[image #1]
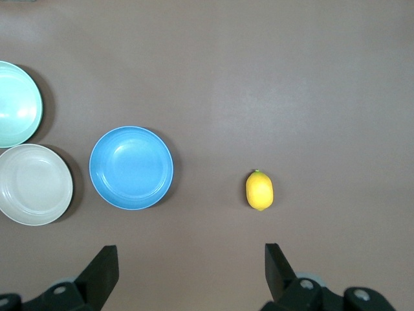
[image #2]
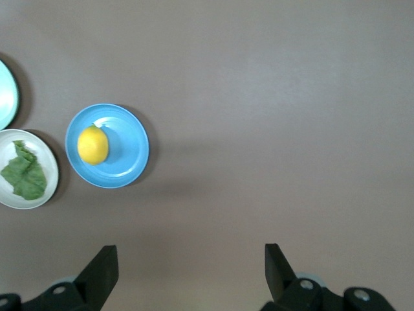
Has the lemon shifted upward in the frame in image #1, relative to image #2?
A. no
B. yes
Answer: A
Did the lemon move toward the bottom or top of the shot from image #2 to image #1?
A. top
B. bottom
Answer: B
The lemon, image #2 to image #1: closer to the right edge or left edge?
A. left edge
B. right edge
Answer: B
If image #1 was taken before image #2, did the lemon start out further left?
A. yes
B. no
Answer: B
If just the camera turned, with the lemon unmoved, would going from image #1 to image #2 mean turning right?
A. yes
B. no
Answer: A
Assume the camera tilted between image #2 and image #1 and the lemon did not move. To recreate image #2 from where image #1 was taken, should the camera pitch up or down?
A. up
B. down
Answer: B
